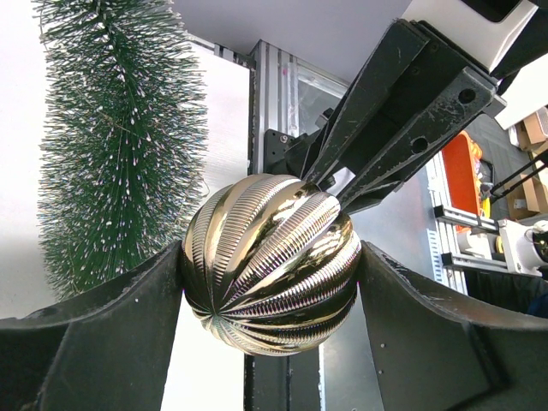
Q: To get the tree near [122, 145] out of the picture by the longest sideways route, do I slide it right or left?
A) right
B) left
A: A
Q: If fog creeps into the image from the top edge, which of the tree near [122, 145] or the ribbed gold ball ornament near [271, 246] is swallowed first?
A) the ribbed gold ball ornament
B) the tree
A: B
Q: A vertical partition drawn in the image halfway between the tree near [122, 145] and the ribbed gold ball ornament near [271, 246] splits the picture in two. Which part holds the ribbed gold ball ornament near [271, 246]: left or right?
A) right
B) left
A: A
